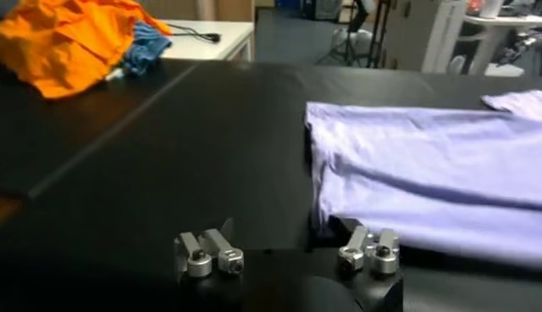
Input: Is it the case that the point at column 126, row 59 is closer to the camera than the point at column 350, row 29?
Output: Yep.
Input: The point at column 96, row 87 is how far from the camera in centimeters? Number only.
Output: 56.0
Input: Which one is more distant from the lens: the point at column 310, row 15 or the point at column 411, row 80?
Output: point at column 310, row 15
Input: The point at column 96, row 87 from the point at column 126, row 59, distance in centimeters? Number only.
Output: 9.1
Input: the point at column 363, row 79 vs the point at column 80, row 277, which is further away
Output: point at column 363, row 79
